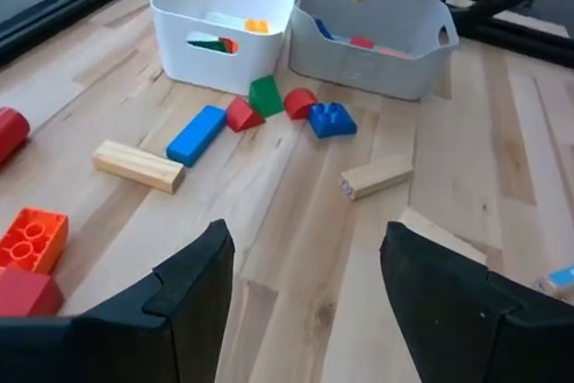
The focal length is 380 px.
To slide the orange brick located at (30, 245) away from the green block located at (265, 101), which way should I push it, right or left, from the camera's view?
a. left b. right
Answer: a
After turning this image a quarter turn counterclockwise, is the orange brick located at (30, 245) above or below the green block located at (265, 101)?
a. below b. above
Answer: a
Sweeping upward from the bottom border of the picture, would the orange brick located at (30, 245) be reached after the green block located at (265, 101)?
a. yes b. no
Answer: b
